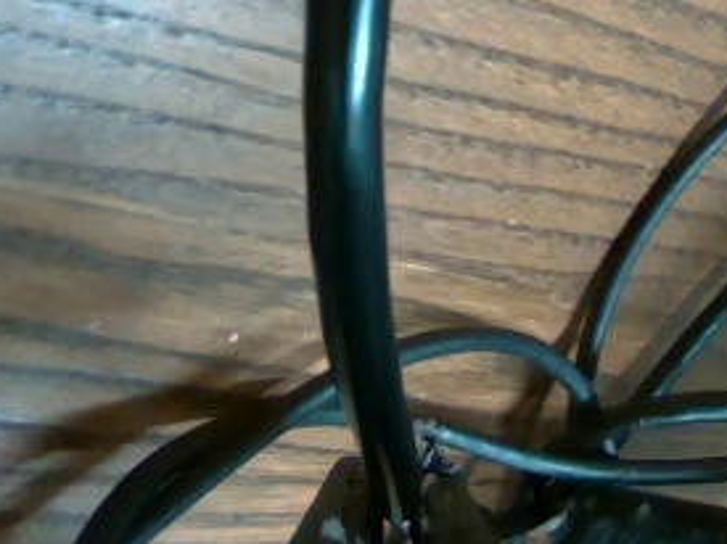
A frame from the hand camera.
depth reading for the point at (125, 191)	10.0 centimeters
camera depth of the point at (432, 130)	12.0 centimeters
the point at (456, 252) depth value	13.2 centimeters
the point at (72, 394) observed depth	10.6 centimeters
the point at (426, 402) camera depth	14.2 centimeters
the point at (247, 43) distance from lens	10.0 centimeters
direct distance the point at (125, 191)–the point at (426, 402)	6.5 centimeters
